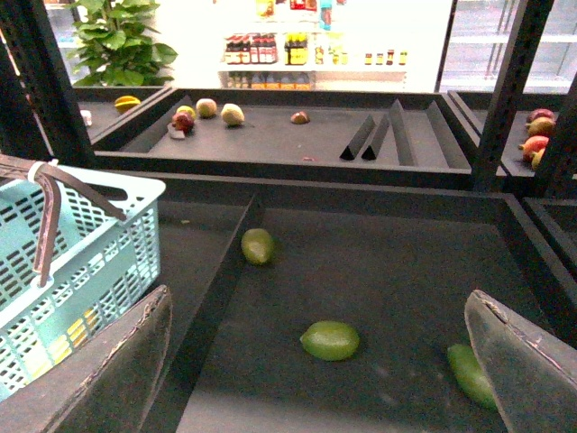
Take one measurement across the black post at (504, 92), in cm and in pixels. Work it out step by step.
Real size ~ 4.7 cm
Edges: (495, 89), (519, 97)
Size in pixels = sqrt((519 - 495)**2 + (97 - 89)**2) = 25 px
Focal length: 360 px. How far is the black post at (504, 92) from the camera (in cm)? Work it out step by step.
Depth = focal length * real size / size in pixels = 360 * 4.7 / 25 = 67.7 cm
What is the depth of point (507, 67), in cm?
68.1
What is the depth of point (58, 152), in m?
0.95
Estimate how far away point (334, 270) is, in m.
0.70
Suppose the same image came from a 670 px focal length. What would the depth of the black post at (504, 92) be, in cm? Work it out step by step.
Depth = focal length * real size / size in pixels = 670 * 4.7 / 25 = 126.0 cm
